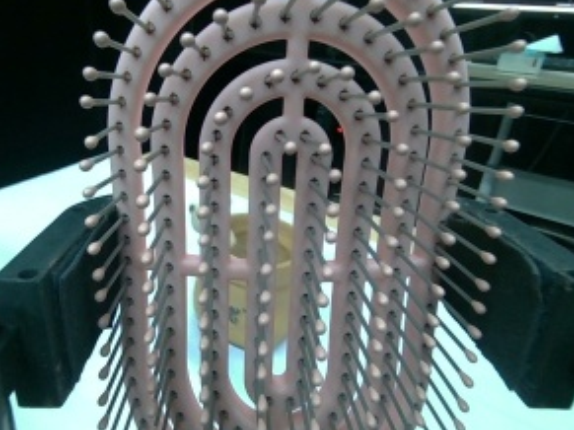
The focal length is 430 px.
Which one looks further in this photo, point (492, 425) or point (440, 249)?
point (492, 425)

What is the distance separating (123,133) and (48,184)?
52.3cm

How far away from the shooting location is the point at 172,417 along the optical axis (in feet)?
0.313

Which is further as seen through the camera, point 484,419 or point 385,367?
point 484,419

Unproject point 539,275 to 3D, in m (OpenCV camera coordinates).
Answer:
(0.040, 0.009, 0.072)

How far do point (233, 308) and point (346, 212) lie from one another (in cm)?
21.3

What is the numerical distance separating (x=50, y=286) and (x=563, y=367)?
0.268ft

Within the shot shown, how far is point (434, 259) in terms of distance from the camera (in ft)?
0.285

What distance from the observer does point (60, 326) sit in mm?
65

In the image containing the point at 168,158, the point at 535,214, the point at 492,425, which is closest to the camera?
the point at 168,158

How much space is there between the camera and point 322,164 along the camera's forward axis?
0.297 feet

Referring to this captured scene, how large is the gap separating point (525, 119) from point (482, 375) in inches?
57.96

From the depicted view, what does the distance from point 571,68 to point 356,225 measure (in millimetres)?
1409

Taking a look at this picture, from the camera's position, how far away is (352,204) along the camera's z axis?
0.310ft

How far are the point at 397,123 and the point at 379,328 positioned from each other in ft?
0.138

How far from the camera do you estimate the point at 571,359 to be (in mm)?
73

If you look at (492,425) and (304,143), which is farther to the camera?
(492,425)

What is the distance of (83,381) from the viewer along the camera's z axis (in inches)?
10.57

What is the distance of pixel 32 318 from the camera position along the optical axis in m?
0.061

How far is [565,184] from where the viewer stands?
1.534 m

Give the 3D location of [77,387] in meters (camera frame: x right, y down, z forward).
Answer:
(-0.134, 0.111, 0.264)

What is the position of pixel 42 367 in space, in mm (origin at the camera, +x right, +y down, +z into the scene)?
(-38, 24, 64)

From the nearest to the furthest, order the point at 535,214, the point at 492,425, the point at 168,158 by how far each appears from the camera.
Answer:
the point at 168,158 → the point at 492,425 → the point at 535,214
